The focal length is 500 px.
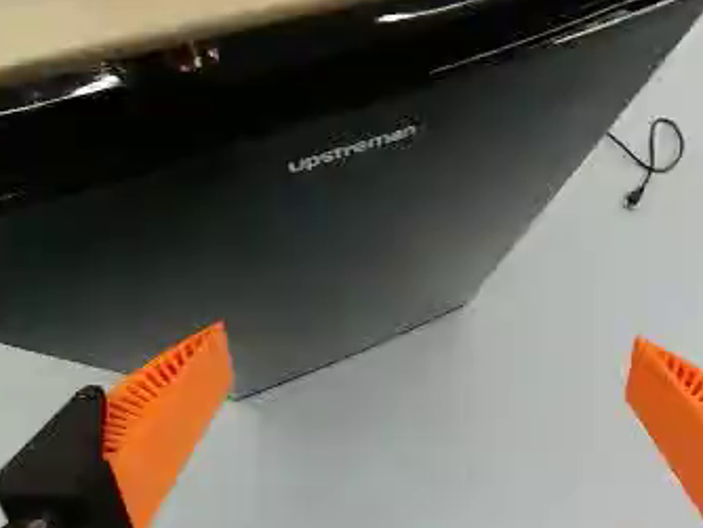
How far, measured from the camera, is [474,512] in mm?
868

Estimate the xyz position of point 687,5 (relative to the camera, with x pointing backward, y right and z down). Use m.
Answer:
(-0.257, 0.192, -0.149)

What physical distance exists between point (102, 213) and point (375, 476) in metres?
0.756

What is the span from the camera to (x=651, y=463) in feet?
2.897

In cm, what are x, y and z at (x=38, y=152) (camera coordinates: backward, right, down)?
(-23.8, -13.3, -4.8)

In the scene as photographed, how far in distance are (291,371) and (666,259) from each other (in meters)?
0.824

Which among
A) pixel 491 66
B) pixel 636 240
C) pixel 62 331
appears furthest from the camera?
pixel 636 240

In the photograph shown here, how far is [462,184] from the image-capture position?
38.7 cm

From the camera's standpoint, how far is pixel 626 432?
0.907m

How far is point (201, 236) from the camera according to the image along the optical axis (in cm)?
31.8

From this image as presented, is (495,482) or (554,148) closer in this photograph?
(554,148)

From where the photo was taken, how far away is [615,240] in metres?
1.043

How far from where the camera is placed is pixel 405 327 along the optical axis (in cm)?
90.9

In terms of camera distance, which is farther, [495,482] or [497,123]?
[495,482]

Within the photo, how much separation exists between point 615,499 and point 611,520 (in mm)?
36

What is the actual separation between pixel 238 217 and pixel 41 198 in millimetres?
100

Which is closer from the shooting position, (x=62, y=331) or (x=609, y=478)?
(x=62, y=331)

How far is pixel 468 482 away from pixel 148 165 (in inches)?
32.59

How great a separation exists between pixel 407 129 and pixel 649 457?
3.000ft

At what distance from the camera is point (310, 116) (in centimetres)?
24.6

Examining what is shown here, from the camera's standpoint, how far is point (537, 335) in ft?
3.186

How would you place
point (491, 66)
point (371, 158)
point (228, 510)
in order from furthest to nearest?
point (228, 510), point (371, 158), point (491, 66)

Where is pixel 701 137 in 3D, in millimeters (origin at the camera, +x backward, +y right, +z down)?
(-1122, 866, -311)
